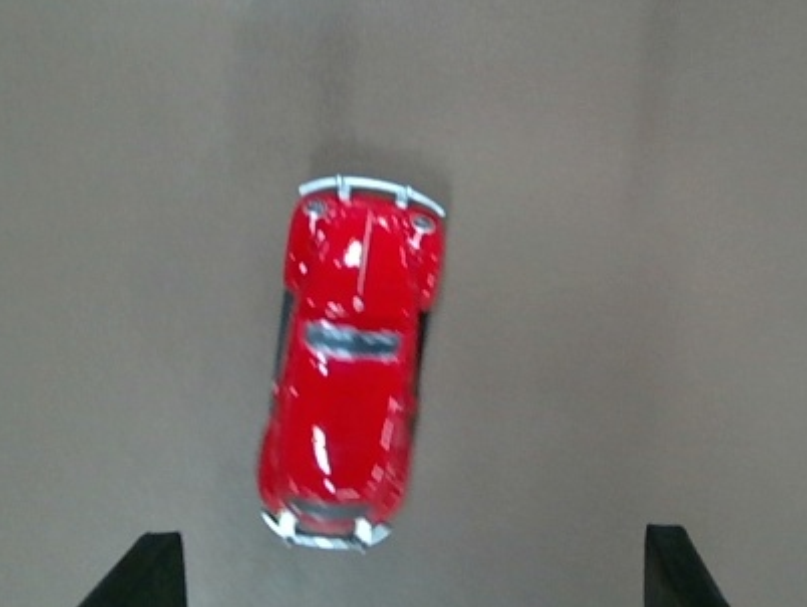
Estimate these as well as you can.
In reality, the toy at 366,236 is 4.1 cm wide.
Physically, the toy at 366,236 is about 11.1 cm in length.
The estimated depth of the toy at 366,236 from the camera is 21.6 cm.
